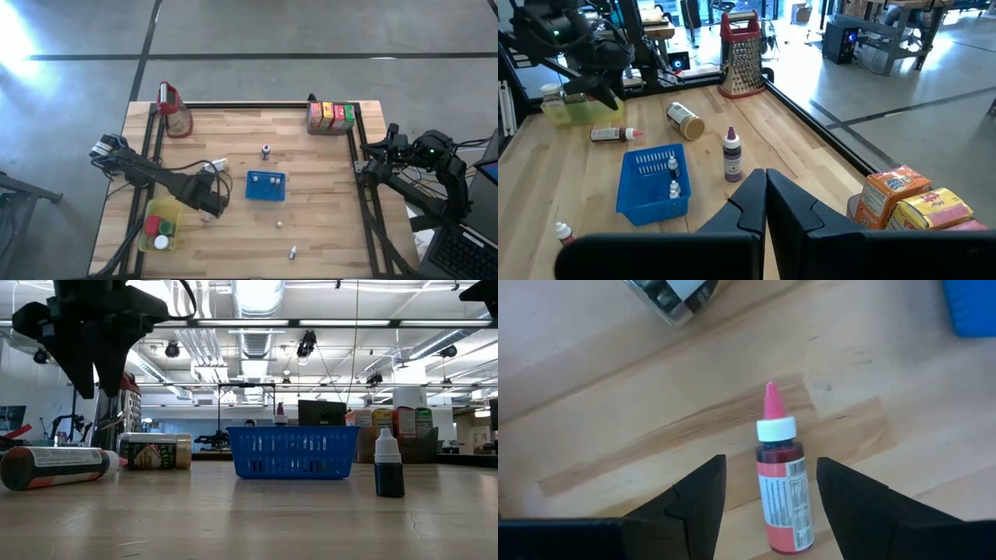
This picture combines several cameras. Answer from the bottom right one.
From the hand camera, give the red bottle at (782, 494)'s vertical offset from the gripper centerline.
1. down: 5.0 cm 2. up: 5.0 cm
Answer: 1
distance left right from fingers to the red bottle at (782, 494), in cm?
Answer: Right: 1.2 cm.
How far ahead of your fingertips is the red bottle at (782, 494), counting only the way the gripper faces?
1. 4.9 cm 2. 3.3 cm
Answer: 1
